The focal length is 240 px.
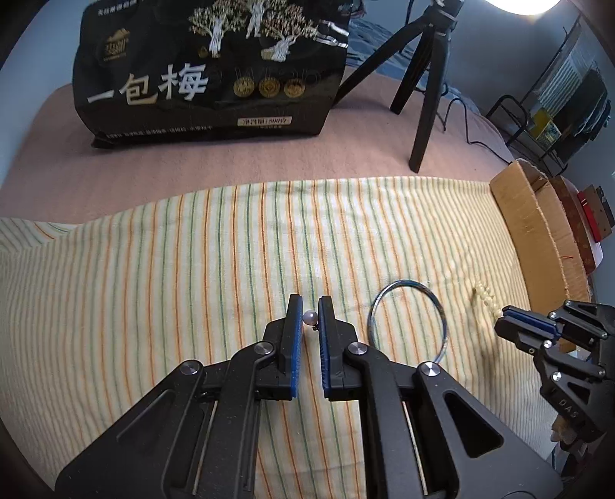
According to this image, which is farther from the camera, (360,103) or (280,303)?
(360,103)

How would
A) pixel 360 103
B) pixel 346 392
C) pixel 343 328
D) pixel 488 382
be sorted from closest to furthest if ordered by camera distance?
pixel 346 392
pixel 343 328
pixel 488 382
pixel 360 103

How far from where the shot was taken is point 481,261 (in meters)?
0.190

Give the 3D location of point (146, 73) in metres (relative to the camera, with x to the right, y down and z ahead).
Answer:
(-0.123, -0.128, 0.113)

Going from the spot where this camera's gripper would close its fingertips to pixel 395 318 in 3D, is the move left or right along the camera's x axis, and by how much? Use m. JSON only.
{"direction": "right", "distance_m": 0.060}

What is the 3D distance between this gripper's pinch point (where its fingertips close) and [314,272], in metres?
0.025

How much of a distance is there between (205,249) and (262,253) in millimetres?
36

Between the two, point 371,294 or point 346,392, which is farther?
point 371,294

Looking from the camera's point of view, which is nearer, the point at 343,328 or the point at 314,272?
the point at 343,328

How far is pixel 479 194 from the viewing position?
24.2 cm

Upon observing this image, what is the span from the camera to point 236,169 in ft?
0.570

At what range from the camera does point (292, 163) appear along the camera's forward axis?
7.46 inches

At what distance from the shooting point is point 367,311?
0.146 meters

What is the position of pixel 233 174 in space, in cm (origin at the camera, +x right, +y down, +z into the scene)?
(-5.7, -5.2, 17.1)

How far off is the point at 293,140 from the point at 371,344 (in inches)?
7.08

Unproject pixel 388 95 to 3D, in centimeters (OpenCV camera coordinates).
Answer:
(12.6, -23.0, 30.5)

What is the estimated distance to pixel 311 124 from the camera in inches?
7.81

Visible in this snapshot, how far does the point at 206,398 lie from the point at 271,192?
138 mm

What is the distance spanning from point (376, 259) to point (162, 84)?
21.0cm

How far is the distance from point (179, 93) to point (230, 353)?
0.185m

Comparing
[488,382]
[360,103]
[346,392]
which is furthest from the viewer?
[360,103]

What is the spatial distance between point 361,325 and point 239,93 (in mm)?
188

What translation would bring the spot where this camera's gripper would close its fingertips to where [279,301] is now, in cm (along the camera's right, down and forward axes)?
(-1.7, 0.0, 0.6)

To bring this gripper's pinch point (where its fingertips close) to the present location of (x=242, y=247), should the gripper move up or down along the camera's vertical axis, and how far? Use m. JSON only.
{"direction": "up", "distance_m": 0.032}

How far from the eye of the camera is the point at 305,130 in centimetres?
20.2

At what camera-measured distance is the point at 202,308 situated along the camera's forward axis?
124 mm

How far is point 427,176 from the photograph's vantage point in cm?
23.2
